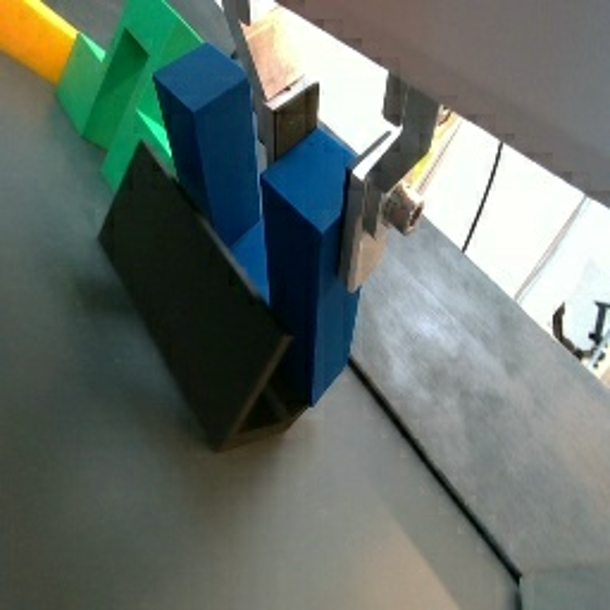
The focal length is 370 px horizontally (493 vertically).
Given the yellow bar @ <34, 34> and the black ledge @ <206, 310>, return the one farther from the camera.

the yellow bar

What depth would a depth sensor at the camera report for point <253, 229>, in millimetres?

about 204 millimetres

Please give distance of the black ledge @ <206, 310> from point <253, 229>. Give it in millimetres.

about 55 millimetres

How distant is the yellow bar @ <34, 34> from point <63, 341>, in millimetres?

about 276 millimetres

